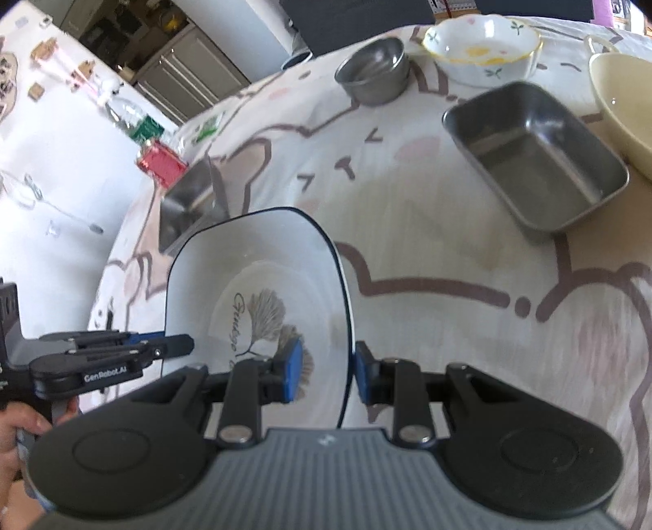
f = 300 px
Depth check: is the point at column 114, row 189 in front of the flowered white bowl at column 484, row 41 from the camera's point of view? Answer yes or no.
no
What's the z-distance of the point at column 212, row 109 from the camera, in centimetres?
56.0cm
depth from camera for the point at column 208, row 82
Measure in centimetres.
197.8cm
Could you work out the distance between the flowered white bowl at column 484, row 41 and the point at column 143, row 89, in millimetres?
2864mm
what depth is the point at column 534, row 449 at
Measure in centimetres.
4.3cm
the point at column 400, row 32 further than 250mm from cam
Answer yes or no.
yes
